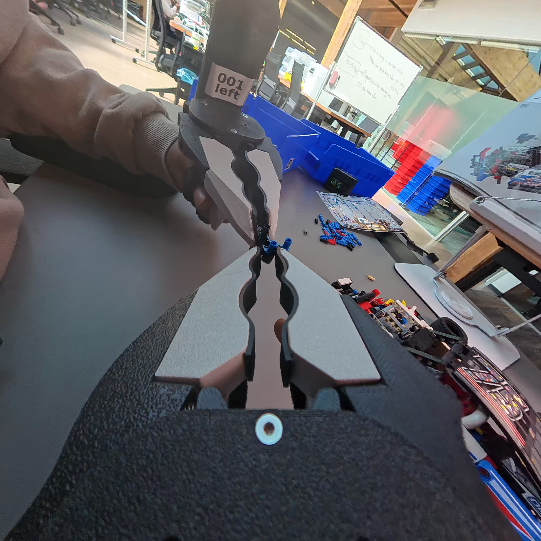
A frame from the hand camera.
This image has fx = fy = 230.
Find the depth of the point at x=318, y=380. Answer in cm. 6.7 centimetres
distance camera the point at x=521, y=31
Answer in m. 3.007 metres
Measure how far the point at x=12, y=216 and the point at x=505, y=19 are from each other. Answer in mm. 5760 millimetres
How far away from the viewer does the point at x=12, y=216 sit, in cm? 17.6 centimetres
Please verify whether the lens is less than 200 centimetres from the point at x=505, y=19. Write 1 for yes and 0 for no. 0
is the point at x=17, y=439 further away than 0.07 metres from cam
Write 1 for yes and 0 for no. 1
